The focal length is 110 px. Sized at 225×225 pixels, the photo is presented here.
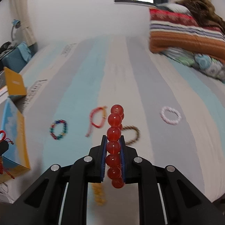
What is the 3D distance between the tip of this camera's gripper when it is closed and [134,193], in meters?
0.157

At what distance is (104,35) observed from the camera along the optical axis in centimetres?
88.6

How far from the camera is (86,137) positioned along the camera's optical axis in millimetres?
272

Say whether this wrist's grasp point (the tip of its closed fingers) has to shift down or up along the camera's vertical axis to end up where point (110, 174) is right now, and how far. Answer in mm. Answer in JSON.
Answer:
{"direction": "down", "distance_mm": 26}

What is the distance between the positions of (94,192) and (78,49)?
940 mm

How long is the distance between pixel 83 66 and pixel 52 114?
1.185 ft

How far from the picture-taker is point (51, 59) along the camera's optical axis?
2.259 ft

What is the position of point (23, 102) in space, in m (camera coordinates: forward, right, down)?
(0.387, -0.441, -0.048)

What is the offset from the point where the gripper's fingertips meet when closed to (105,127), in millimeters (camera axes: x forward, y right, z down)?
(158, -22, 5)

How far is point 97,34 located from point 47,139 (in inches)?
42.26

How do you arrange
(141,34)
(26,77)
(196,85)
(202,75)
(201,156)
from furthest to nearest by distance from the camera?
(141,34) → (26,77) → (202,75) → (196,85) → (201,156)

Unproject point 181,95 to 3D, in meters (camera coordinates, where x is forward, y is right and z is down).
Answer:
(0.369, 0.282, -0.070)

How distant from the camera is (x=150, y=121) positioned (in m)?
0.298

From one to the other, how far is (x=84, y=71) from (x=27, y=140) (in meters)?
0.419

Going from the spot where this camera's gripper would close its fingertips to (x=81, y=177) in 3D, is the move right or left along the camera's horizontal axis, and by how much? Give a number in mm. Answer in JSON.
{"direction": "left", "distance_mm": 22}

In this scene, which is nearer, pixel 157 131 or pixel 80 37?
pixel 157 131

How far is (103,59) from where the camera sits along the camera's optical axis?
0.593 meters

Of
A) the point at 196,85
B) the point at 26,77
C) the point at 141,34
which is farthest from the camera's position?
the point at 141,34

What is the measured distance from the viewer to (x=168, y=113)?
0.312m

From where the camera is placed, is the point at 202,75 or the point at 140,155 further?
the point at 202,75

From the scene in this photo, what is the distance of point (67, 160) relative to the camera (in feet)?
0.764

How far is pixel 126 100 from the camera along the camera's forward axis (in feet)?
1.169

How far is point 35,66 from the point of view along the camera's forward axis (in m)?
0.649

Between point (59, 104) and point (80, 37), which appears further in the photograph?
point (80, 37)

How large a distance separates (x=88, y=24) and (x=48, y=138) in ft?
3.573

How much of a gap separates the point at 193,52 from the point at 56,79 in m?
0.901

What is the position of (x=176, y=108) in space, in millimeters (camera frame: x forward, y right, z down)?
(325, 222, -13)
